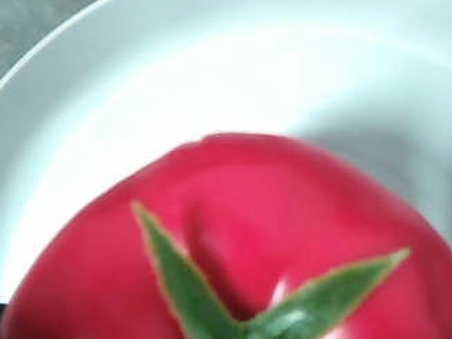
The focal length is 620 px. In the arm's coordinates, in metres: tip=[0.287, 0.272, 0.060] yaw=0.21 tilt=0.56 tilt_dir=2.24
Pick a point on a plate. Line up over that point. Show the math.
Plate: at (68, 49)
Spot straight below the gripper: (248, 321)
Gap right in the picture ≈ -0.050 m
Gap up in the picture ≈ 0.063 m
Picture right, in the arm's axes = (cos(yaw), sin(yaw)) = (cos(0.21), sin(0.21)) = (0.978, 0.208)
Picture up, in the arm's axes = (-sin(yaw), cos(yaw)) = (-0.208, 0.978)
Move = gap right × picture right + gap up × picture up = -0.050 × (0.978, 0.208) + 0.063 × (-0.208, 0.978) = (-0.062, 0.051) m
Goal = tip + move = (0.287, 0.272) + (-0.062, 0.051) = (0.225, 0.323) m
Distance to move = √((-0.062)² + 0.051²) = 0.080 m
Lined up before the move (within 0.02 m)? 0.080 ≥ 0.02, so no
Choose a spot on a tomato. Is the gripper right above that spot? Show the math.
Tomato: at (246, 296)
Spot straight below the gripper: (248, 321)
Gap right in the picture ≈ 0.010 m
Gap up in the picture ≈ 0.007 m
Picture right, in the arm's axes = (cos(yaw), sin(yaw)) = (cos(0.21), sin(0.21)) = (0.978, 0.208)
Picture up, in the arm's axes = (-sin(yaw), cos(yaw)) = (-0.208, 0.978)
Move = gap right × picture right + gap up × picture up = 0.010 × (0.978, 0.208) + 0.007 × (-0.208, 0.978) = (0.008, 0.009) m
Goal = tip + move = (0.287, 0.272) + (0.008, 0.009) = (0.295, 0.281) m
Distance to move = √(0.008² + 0.009²) = 0.012 m
Lined up (within 0.02 m)? 0.012 < 0.02, so yes
